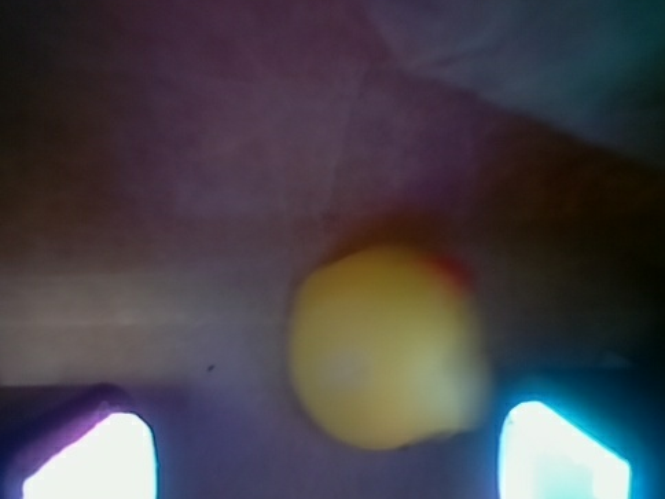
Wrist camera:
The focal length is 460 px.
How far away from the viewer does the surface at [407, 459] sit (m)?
0.090
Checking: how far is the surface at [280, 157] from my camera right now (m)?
0.087
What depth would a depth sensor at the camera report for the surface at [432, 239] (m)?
0.092
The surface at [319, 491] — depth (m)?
0.086
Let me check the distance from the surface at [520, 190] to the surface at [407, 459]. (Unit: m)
0.059
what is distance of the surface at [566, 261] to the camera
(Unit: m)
0.095
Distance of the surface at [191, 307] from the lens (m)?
0.085
